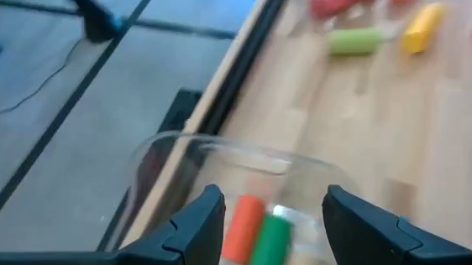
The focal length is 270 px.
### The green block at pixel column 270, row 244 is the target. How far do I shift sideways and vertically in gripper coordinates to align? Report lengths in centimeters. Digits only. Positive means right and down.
1.0, 10.3

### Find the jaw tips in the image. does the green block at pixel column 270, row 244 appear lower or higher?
lower

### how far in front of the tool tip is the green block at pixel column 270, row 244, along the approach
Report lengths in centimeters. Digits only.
10.1

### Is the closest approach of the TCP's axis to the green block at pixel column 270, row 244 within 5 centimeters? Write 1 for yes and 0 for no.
0

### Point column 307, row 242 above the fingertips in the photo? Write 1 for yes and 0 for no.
0

